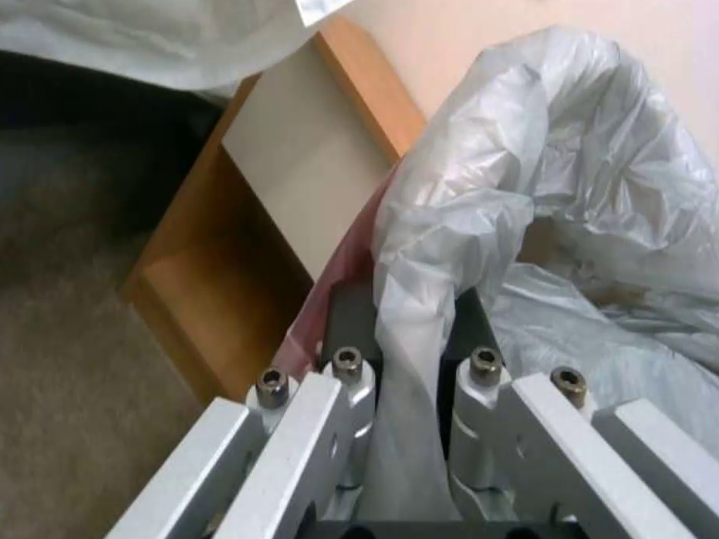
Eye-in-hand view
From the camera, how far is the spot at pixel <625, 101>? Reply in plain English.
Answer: The z-distance from the camera to the spot at pixel <625, 101> is 11.8 centimeters.
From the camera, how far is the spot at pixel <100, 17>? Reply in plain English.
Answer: The z-distance from the camera to the spot at pixel <100, 17> is 24.8 centimeters.
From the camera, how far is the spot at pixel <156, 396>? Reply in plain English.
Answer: The z-distance from the camera to the spot at pixel <156, 396> is 55.5 centimeters.
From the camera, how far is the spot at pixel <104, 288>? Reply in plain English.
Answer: The z-distance from the camera to the spot at pixel <104, 288> is 56.7 centimeters.
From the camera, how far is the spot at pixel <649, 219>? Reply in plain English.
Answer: The z-distance from the camera to the spot at pixel <649, 219> is 13.0 centimeters.
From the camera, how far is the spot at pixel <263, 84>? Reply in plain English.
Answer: The z-distance from the camera to the spot at pixel <263, 84> is 43.6 centimeters.
